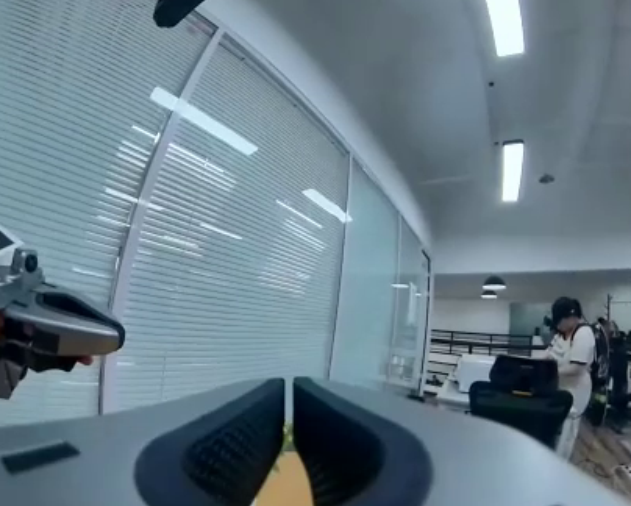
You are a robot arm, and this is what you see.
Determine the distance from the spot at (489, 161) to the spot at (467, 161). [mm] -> Around 358 millimetres
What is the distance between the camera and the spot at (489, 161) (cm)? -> Around 317.9 centimetres
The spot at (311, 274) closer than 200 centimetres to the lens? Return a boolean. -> True
